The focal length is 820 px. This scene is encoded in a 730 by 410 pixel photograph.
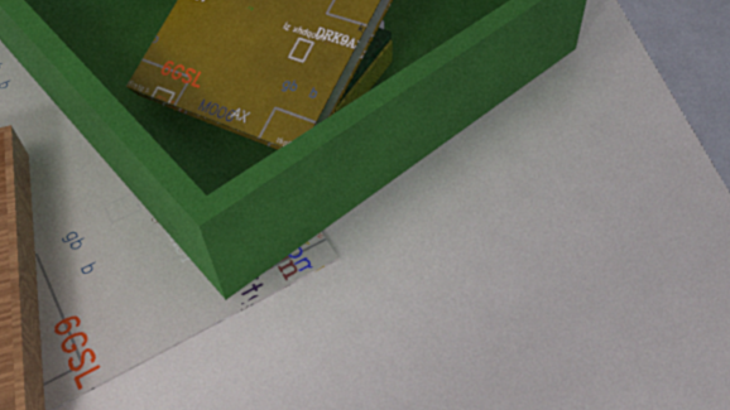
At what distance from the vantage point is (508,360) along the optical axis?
0.443 metres

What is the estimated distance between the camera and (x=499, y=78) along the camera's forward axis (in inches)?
20.58

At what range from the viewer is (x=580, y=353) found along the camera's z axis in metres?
0.443

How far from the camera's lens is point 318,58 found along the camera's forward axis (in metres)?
0.489

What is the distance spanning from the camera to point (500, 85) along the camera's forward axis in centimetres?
53.0

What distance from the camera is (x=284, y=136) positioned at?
1.569 ft

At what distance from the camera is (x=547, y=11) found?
1.670ft
